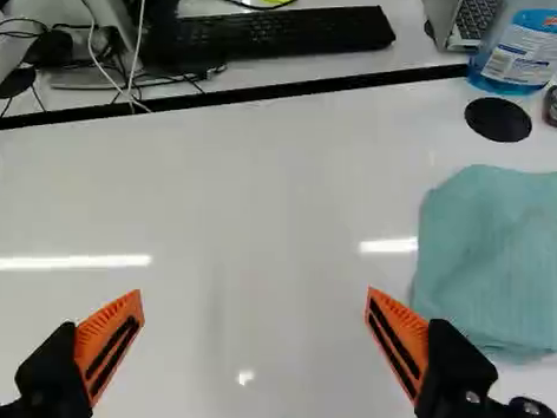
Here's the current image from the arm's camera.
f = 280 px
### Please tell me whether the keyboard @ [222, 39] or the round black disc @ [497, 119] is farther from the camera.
Of the two, the keyboard @ [222, 39] and the round black disc @ [497, 119], the farther is the keyboard.

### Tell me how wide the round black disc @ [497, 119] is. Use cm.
Side to side, the width of the round black disc @ [497, 119] is about 9 cm.

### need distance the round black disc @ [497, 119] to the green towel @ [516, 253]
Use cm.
The estimated distance from the green towel @ [516, 253] to the round black disc @ [497, 119] is 24 cm.

